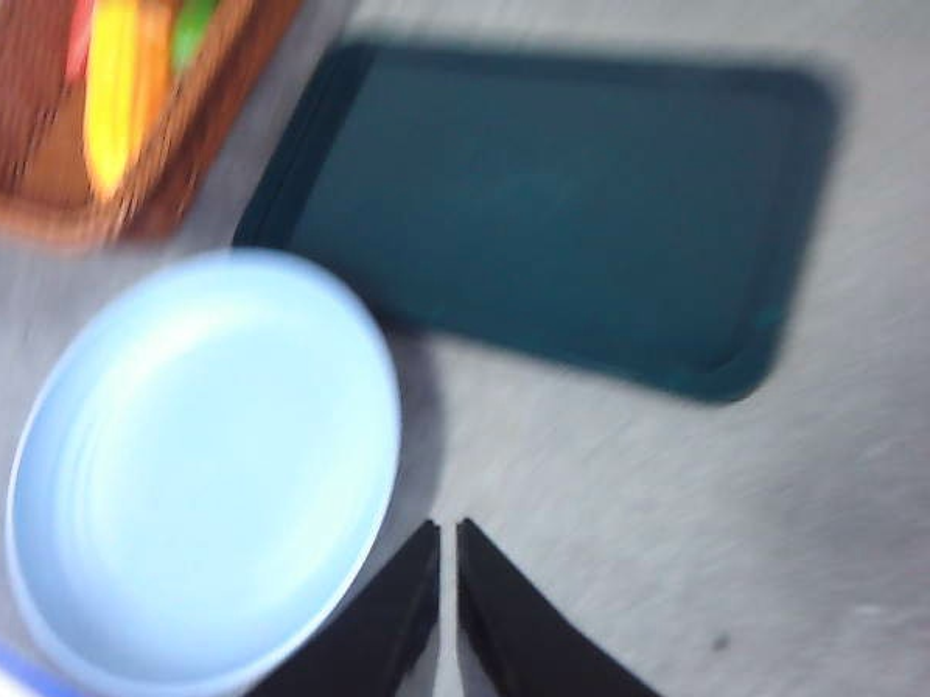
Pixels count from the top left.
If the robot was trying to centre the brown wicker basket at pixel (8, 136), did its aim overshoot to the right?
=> yes
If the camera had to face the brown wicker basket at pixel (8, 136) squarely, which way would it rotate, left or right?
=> left
